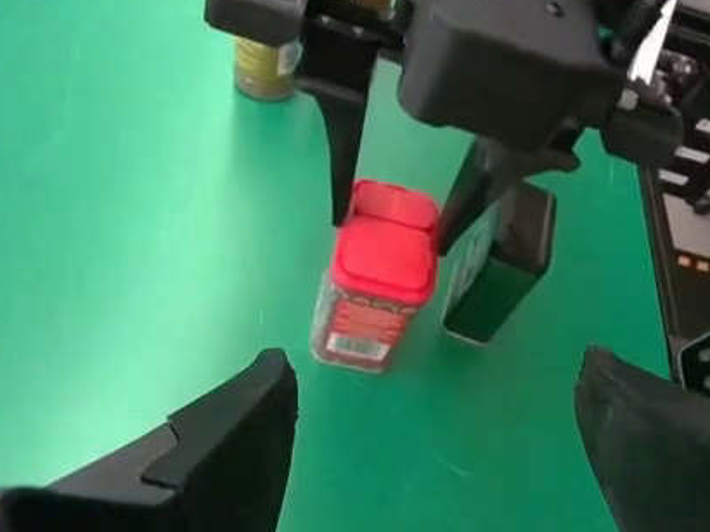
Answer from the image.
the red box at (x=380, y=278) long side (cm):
9.8
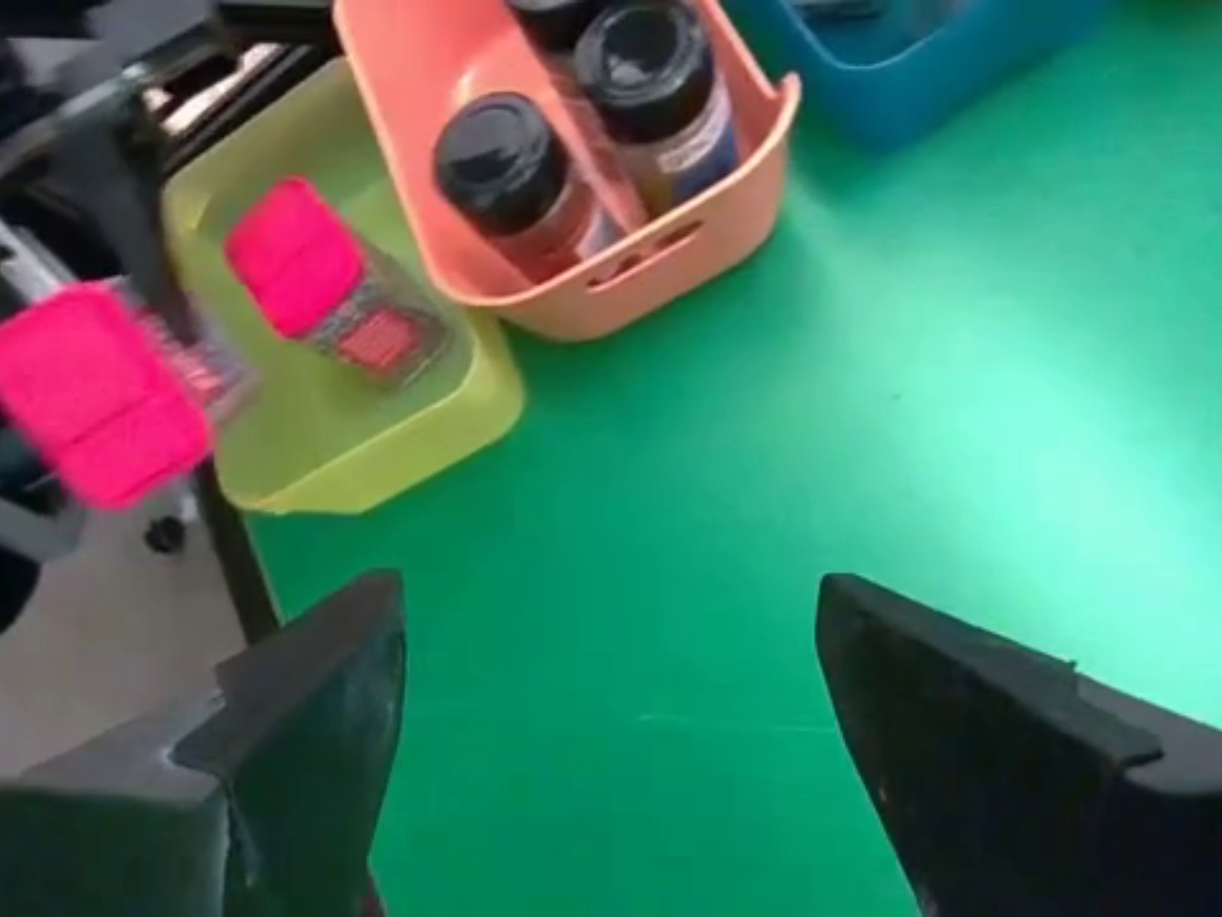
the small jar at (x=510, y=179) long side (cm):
6.5
